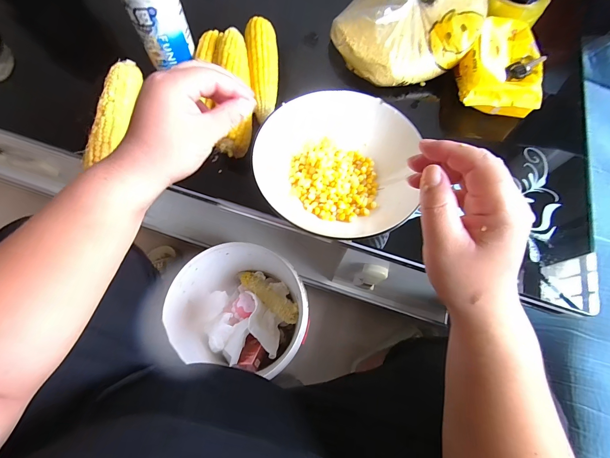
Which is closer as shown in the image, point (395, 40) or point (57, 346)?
point (57, 346)

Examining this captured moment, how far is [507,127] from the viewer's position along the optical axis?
1.501 feet

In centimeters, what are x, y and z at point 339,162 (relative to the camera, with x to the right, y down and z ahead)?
(4.3, -8.3, 36.3)

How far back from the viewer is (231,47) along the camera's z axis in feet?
1.311

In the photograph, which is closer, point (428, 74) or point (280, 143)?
point (280, 143)

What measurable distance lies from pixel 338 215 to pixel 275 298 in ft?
1.246

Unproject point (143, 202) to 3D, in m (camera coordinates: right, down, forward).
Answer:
(-0.124, -0.020, 0.222)

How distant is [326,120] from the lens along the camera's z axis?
1.222ft

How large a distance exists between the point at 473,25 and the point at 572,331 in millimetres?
457

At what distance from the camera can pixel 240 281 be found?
72.3cm

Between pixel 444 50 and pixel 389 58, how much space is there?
0.284ft

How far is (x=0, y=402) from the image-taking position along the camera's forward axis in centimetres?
21.0

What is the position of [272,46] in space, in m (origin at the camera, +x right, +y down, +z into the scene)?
(-0.048, -0.274, 0.435)

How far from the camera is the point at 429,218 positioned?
0.595ft

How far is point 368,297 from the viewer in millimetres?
702

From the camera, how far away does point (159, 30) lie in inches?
14.80

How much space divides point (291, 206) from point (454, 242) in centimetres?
18.5

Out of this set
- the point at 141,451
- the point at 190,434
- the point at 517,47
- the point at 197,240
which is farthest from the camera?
the point at 197,240

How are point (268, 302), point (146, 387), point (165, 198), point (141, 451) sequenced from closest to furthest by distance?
1. point (141, 451)
2. point (146, 387)
3. point (268, 302)
4. point (165, 198)

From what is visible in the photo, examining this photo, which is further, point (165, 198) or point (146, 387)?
point (165, 198)

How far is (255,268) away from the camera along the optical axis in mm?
737

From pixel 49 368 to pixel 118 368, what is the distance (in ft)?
0.393
